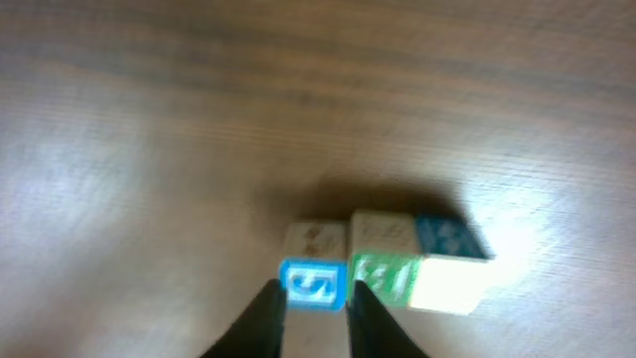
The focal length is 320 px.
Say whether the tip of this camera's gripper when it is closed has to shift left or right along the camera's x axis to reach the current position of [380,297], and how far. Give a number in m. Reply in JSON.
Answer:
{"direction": "right", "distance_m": 0.030}

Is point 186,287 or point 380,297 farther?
point 186,287

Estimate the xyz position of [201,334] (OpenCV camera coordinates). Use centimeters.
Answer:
(-7.8, 10.7, 21.9)

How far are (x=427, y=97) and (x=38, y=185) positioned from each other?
0.680ft

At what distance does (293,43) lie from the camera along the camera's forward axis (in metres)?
0.133

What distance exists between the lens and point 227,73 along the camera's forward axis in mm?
141

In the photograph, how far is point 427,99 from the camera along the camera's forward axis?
0.139 metres

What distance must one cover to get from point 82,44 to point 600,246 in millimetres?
267

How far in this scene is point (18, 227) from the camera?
0.189 meters

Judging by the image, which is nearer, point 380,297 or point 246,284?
point 380,297

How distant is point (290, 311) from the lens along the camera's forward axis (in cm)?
20.4

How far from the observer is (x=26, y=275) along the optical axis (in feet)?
0.680

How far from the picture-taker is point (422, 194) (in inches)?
6.28

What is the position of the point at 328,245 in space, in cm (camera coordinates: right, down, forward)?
(0.6, 3.0, 14.6)

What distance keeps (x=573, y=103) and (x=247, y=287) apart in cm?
19.0

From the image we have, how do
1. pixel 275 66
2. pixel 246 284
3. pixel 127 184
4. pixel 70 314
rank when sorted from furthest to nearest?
pixel 70 314 > pixel 246 284 > pixel 127 184 > pixel 275 66

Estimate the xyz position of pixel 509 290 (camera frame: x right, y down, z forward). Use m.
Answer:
(0.111, 0.064, 0.182)

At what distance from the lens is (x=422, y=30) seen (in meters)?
0.128

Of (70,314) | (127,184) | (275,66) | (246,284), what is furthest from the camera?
(70,314)

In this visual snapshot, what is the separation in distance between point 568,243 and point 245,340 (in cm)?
17.9

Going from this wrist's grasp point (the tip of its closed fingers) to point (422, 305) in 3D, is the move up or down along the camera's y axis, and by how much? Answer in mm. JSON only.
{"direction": "down", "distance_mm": 24}

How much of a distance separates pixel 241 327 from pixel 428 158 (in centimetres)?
11.7

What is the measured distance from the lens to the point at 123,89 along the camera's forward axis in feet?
0.484

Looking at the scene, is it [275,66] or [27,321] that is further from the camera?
[27,321]

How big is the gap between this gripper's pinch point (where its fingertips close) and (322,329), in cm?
13.0

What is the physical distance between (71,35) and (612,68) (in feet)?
0.743

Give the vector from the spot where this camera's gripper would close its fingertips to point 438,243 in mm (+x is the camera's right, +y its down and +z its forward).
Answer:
(55, -6, 48)
